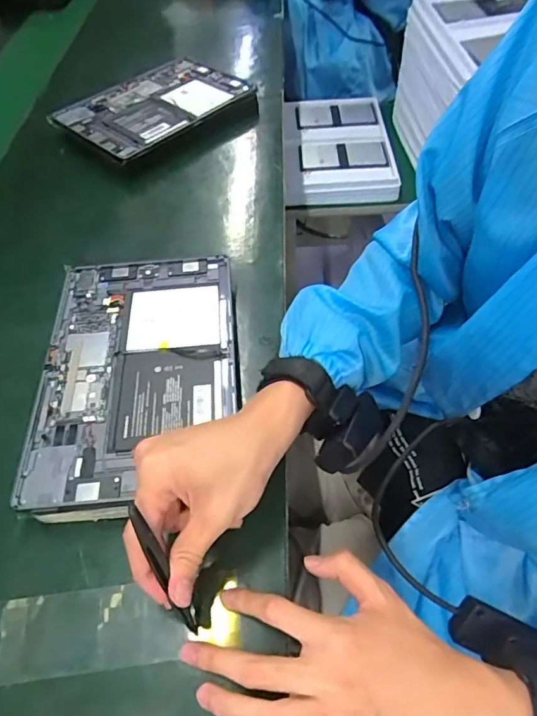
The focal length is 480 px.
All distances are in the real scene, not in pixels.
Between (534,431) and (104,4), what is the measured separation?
45.60 inches

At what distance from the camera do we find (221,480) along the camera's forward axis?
300 mm

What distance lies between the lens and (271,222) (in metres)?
0.575

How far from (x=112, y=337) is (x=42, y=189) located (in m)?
0.310

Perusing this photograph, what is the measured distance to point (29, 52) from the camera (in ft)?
3.027

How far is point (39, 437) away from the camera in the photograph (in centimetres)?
38.3

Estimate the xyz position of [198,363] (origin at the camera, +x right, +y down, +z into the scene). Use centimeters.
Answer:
(-6.2, 0.5, 42.3)

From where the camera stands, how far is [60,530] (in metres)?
0.366

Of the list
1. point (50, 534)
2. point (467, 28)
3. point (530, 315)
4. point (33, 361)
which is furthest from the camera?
point (467, 28)

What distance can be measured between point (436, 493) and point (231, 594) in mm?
237

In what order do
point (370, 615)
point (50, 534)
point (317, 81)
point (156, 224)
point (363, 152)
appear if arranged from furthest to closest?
1. point (317, 81)
2. point (363, 152)
3. point (156, 224)
4. point (50, 534)
5. point (370, 615)

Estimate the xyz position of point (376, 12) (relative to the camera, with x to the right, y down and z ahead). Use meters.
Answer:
(0.239, -0.770, 1.073)

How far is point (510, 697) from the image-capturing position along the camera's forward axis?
0.294 meters

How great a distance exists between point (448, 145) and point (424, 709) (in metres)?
0.368

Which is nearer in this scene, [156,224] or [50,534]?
[50,534]

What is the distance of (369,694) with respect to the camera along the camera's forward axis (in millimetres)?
284

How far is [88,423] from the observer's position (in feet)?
1.284

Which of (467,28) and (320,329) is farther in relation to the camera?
(467,28)

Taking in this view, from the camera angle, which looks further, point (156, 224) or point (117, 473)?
point (156, 224)

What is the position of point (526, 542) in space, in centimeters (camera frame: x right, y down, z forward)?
(17.3, 12.4, 32.2)

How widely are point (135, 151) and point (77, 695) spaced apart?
0.581 metres

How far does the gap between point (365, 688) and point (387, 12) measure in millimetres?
1278

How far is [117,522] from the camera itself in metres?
0.366
